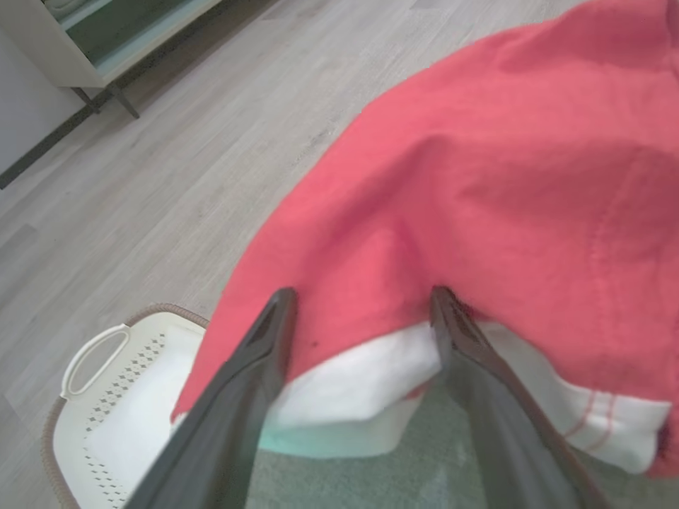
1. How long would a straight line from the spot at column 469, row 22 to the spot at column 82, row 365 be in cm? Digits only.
130.4
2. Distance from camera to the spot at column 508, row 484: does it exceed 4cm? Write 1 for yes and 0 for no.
1
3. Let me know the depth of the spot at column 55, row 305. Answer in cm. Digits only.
83.2
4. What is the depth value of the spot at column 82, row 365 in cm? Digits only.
50.8
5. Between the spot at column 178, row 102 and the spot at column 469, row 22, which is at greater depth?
spot at column 178, row 102
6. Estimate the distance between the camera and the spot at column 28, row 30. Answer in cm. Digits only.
118.2
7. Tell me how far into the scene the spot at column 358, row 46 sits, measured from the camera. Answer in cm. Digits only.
117.3
